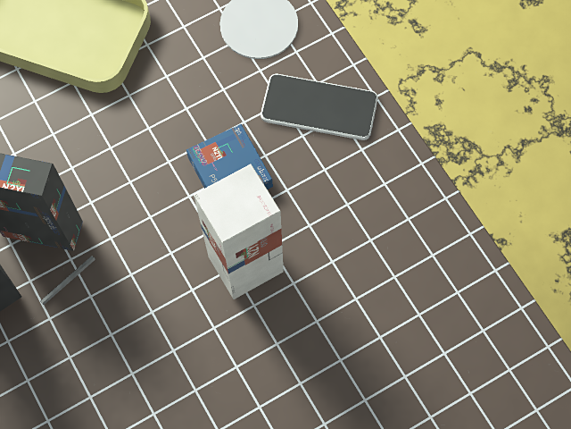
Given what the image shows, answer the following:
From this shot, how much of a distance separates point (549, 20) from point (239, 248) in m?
1.527

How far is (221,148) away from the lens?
1362 mm

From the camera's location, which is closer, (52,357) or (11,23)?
(52,357)

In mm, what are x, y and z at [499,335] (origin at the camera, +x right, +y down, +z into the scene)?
(255, 144, 1294)

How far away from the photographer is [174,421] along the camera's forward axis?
4.139ft

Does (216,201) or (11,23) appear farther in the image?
(11,23)

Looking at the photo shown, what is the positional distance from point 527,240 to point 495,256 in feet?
3.189

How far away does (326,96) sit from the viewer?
55.35 inches

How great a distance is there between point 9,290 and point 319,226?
383mm

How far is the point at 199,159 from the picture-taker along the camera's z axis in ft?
4.450

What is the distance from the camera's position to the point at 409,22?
246.9 cm

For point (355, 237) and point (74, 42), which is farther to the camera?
point (74, 42)

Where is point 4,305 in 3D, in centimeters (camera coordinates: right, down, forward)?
(-33.9, 10.9, 130.7)

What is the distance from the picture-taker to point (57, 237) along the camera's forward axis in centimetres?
130.2

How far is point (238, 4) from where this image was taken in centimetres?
146.4

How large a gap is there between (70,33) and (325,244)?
453 mm

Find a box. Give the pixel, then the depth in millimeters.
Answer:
(227, 157), 1357 millimeters

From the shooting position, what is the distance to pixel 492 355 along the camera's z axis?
1.285m
